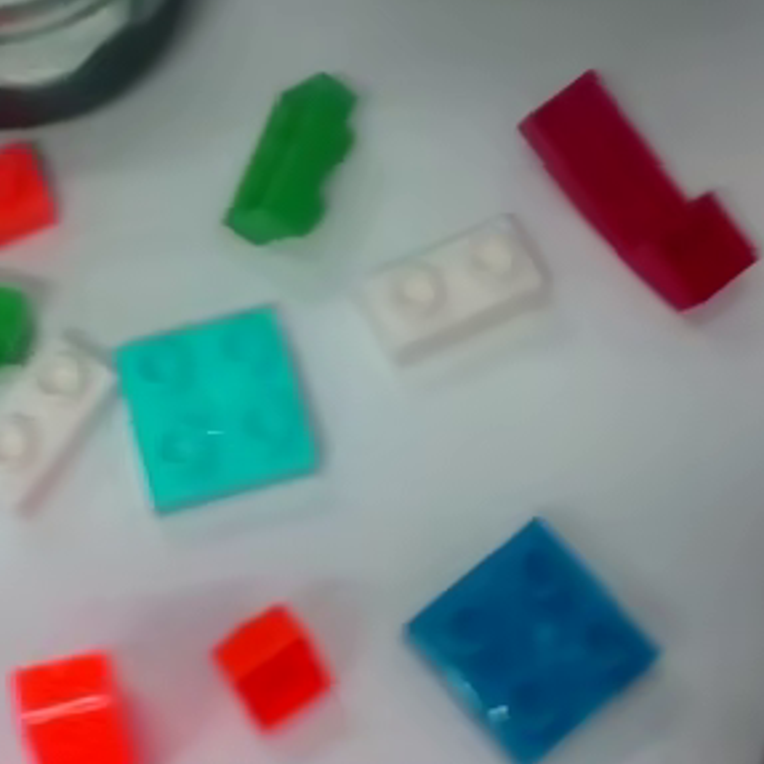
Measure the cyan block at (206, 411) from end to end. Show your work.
True size ~ 3.3 cm
Opposite edges: (131, 432), (303, 386)
Size in pixels = sqrt((303 - 131)**2 + (432 - 386)**2) = 178 px
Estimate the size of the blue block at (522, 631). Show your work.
True size ~ 3.1 cm
Opposite edges: (472, 570), (592, 716)
Size in pixels = sqrt((592 - 472)**2 + (716 - 570)**2) = 189 px
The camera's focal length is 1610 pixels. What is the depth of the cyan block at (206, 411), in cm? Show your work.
Depth = focal length * true size / size in pixels = 1610 * 3.3 / 178 = 29.8 cm
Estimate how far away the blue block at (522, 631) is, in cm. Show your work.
Depth = focal length * true size / size in pixels = 1610 * 3.1 / 189 = 26.4 cm
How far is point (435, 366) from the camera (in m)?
0.306
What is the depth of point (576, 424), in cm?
30.1
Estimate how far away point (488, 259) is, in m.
0.309
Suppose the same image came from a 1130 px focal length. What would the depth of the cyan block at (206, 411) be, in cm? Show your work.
Depth = focal length * true size / size in pixels = 1130 * 3.3 / 178 = 20.9 cm
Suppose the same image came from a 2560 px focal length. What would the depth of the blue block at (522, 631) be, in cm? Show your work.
Depth = focal length * true size / size in pixels = 2560 * 3.1 / 189 = 42.0 cm
